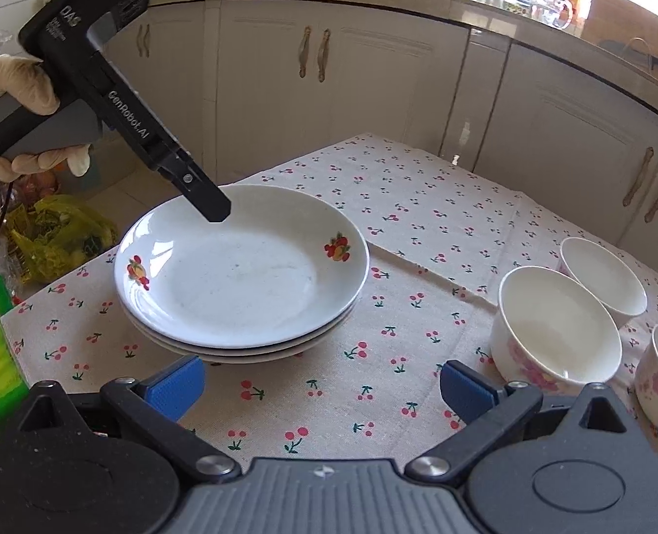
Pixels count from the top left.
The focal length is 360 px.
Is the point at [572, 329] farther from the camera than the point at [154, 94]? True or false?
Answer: False.
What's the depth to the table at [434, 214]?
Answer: 41.3 cm.
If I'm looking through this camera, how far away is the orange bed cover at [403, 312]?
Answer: Not in frame.
